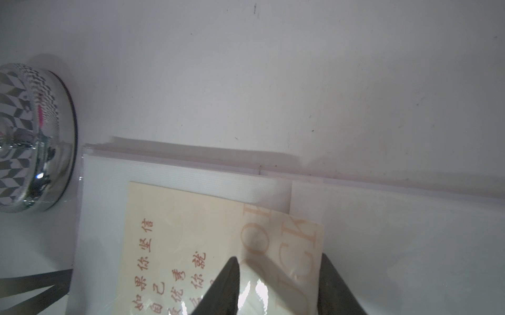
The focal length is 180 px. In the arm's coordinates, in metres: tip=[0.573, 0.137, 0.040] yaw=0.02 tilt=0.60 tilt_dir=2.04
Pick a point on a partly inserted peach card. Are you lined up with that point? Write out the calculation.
Partly inserted peach card: at (186, 230)
Going straight down, the gripper lands at: (269, 259)
Error right in the image: about -0.060 m
Error up in the image: about 0.008 m
Image right, in the arm's axes = (cos(yaw), sin(yaw)) = (cos(0.02), sin(0.02)) = (1.000, 0.020)
Image up, in the arm's axes = (-sin(yaw), cos(yaw)) = (-0.020, 1.000)
Move = error right * image right + error up * image up = -0.060 * (1.000, 0.020) + 0.008 * (-0.020, 1.000) = (-0.060, 0.007) m
Goal = tip + move = (0.573, 0.137) + (-0.060, 0.007) = (0.513, 0.144) m
Distance to move = sqrt((-0.060)^2 + 0.007^2) = 0.060 m
Lined up (within 0.02 m)? 0.060 >= 0.02, so no
